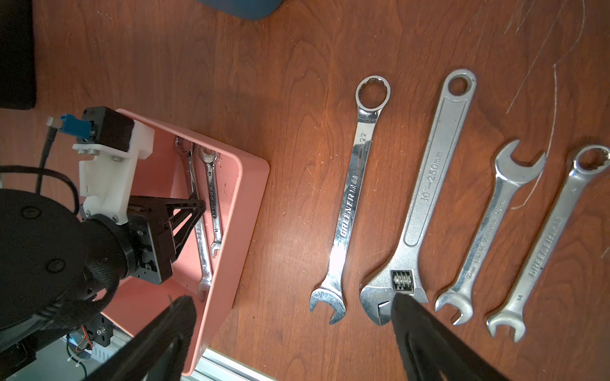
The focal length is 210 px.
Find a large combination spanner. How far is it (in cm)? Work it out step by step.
Pixel: (354, 194)
Edges: (328, 304), (375, 75)
Size in the image = sqrt((375 - 328)**2 + (304 - 75)**2) = 234 px
Real size ~ 23.8 cm
Distance from the camera = focal length * real size / size in the image = 210 * 23.8 / 234 = 21.4 cm
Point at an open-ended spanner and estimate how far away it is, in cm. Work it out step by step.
Pixel: (488, 227)
Edges: (451, 305), (518, 165)
Size in the image = sqrt((518 - 451)**2 + (305 - 165)**2) = 155 px
Real size ~ 13.5 cm
Distance from the camera = focal length * real size / size in the image = 210 * 13.5 / 155 = 18.3 cm
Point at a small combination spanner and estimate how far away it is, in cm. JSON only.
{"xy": [544, 237], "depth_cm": 18.5}
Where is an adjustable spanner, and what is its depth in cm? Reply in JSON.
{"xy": [429, 184], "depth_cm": 20.3}
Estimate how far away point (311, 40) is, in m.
0.23
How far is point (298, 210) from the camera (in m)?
0.25
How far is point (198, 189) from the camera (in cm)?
29.0
